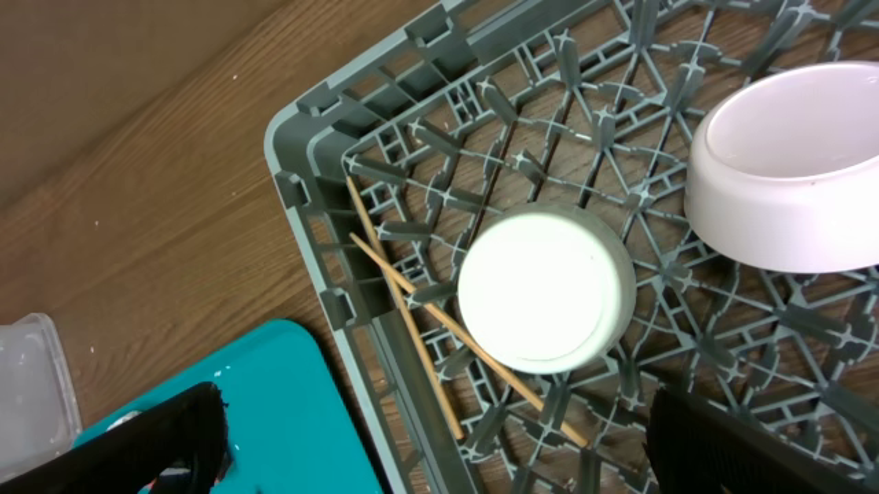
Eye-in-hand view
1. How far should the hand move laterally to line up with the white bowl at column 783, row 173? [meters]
right 0.163 meters
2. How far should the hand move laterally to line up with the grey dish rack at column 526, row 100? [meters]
right 0.071 meters
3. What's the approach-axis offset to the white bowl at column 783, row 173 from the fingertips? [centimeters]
13.3 centimeters
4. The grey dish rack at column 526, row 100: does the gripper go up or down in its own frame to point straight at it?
up
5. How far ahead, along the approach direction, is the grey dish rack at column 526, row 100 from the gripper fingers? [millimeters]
303 millimeters
